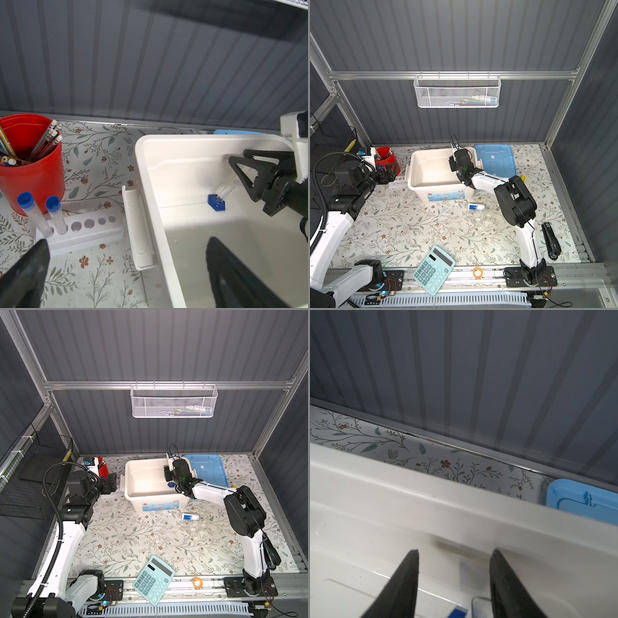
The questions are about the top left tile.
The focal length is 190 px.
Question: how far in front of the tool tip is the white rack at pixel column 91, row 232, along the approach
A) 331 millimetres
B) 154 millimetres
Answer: B

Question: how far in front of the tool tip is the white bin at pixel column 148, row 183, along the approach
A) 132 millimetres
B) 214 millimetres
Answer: A

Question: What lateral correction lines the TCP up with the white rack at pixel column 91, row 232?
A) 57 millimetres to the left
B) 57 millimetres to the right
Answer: A

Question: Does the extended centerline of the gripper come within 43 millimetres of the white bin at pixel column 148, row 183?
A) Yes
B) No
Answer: B

